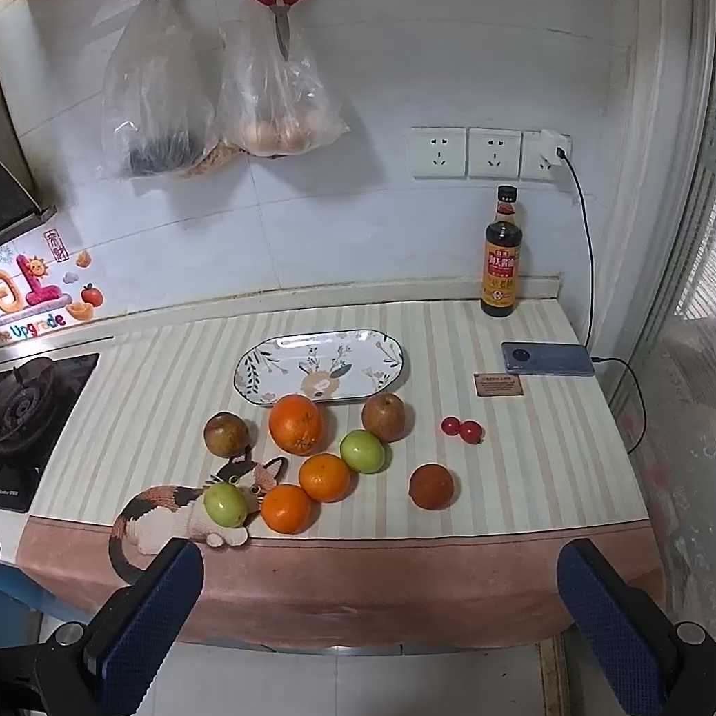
| the oval plate at (331, 366) real-world length | 282 millimetres |
| farthest of the green apple at (361, 450) and the phone at (568, 360) | the phone |
| the oval plate at (331, 366) distance from viewpoint | 697 millimetres |
